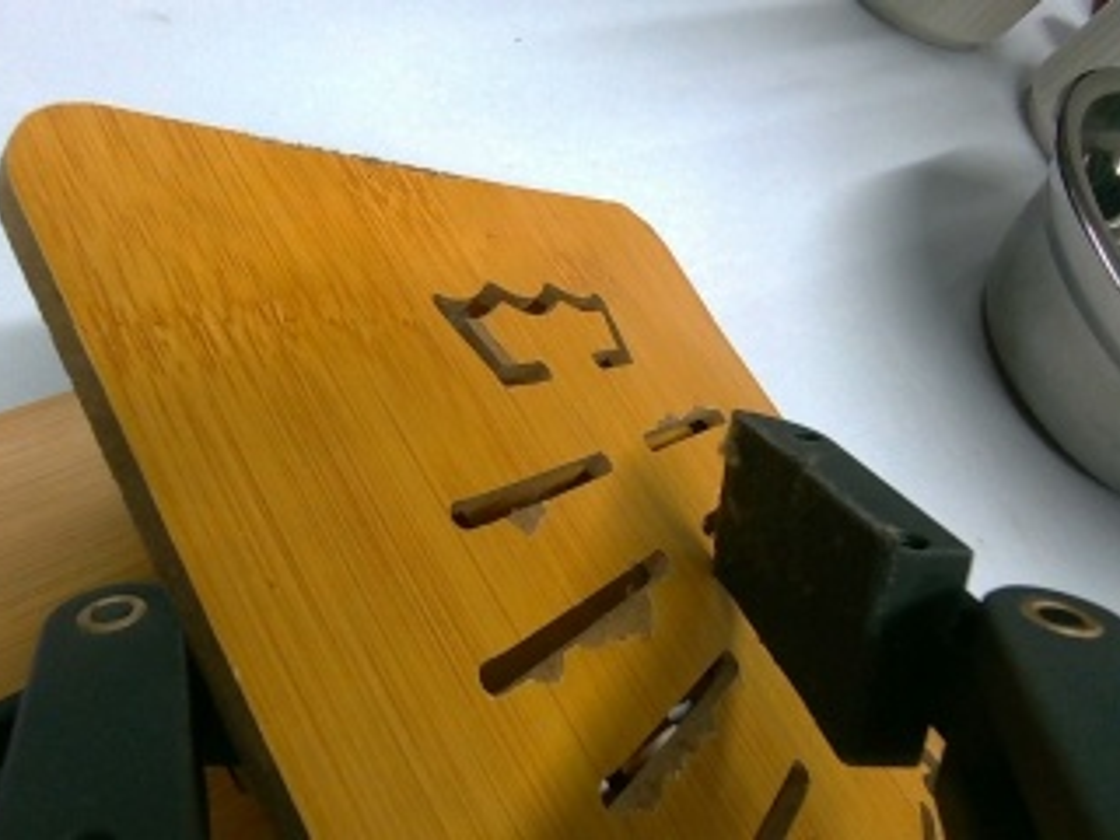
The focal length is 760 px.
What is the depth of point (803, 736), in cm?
8.8
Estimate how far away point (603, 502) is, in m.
0.090
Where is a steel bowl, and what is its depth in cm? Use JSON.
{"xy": [1097, 288], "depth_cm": 15.7}
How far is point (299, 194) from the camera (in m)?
0.085
